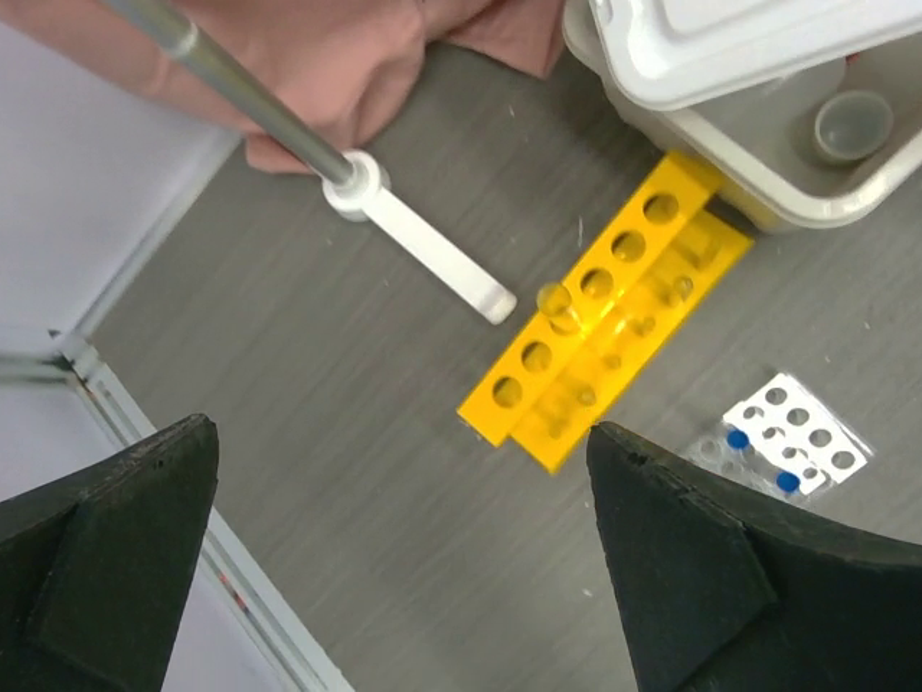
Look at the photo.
Determine the axial distance between the fingertips and the white lid at 692,49. Use metres. Format: JSON
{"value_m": 0.243}
What's the distance between the gripper's fingertips and the yellow tube rack at 620,294, in metres? Format: JSON
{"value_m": 0.304}
Is the tool tip left of the white lid at 692,49? Format: JSON
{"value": true}
